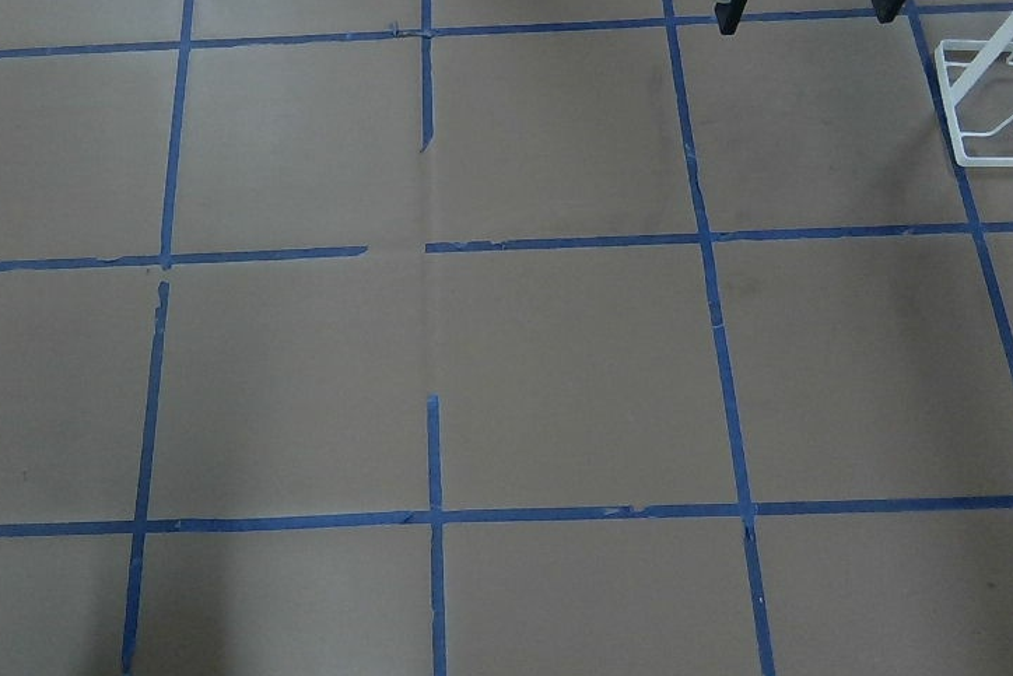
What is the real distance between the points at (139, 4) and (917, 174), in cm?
78.3
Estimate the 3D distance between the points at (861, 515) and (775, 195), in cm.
28.7
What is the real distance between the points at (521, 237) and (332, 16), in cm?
31.2
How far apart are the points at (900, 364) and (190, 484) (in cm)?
59.9
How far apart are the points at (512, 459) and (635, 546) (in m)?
0.117
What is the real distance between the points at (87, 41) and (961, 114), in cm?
85.0
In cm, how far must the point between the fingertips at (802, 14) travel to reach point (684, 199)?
33.2
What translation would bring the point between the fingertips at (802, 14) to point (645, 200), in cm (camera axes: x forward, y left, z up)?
32.2, 1.4, -8.8
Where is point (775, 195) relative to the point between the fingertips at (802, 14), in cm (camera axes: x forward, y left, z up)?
31.6, -10.3, -8.3
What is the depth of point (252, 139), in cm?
94.2
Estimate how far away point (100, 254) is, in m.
0.902
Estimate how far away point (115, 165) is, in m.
0.943
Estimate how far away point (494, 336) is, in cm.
84.6
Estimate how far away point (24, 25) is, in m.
1.016
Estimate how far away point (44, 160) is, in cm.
94.5
